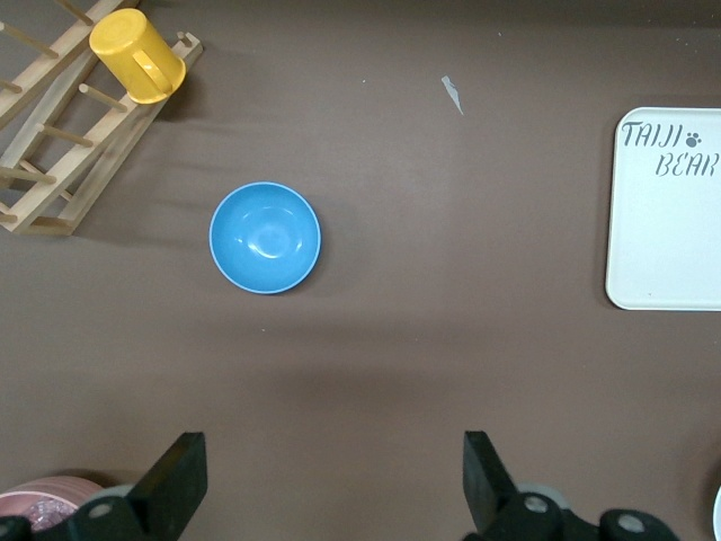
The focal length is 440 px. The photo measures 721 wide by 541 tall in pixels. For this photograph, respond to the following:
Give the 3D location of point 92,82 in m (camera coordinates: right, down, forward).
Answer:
(-0.350, -0.249, 0.559)

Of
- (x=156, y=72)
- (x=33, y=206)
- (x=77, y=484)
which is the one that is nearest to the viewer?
(x=156, y=72)

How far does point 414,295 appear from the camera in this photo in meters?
0.586

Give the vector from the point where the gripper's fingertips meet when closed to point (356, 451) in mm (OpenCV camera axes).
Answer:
(0, 181, 439)

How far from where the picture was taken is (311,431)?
0.601 m

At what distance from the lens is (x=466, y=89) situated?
564 mm

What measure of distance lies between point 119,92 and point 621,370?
0.764 m

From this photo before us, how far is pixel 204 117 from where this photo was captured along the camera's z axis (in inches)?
22.25

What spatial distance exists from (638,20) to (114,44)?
62.6cm

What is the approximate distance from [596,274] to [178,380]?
1.921 ft

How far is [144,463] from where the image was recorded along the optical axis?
1.983ft

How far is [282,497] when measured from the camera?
1.998ft

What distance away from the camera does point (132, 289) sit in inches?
22.99

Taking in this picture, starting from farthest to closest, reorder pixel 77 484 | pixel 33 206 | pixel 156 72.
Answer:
pixel 77 484, pixel 33 206, pixel 156 72

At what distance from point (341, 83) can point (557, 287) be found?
392mm

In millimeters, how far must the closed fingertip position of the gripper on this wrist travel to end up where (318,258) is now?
429

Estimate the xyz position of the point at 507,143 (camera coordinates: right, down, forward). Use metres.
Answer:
(0.188, -0.173, 0.570)

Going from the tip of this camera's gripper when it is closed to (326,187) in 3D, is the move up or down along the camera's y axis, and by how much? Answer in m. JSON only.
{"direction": "up", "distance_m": 0.178}

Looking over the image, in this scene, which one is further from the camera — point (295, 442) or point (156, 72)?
point (295, 442)

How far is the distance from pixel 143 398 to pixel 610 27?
0.791m

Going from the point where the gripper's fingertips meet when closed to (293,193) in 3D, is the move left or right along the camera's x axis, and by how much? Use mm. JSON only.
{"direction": "left", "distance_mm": 76}

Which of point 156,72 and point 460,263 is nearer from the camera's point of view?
point 156,72

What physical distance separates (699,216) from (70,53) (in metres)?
0.818

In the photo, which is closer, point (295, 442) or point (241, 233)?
point (241, 233)

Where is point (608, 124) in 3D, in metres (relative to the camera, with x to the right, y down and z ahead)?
(0.321, -0.198, 0.568)

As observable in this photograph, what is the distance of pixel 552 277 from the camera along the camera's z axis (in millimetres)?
585

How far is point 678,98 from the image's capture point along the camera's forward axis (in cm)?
56.6
